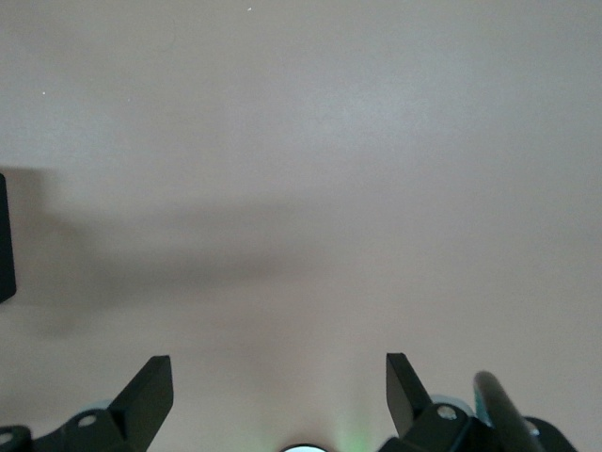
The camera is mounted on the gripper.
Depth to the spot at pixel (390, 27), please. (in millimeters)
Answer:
The spot at pixel (390, 27) sits about 560 millimeters away.
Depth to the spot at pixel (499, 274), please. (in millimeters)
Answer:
The spot at pixel (499, 274) sits about 637 millimeters away.
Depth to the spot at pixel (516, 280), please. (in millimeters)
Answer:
The spot at pixel (516, 280) sits about 638 millimeters away.
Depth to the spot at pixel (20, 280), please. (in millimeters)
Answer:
The spot at pixel (20, 280) sits about 662 millimeters away.
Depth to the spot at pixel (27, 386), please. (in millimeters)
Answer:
The spot at pixel (27, 386) sits about 708 millimeters away.
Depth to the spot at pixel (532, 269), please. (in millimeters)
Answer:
The spot at pixel (532, 269) sits about 634 millimeters away.
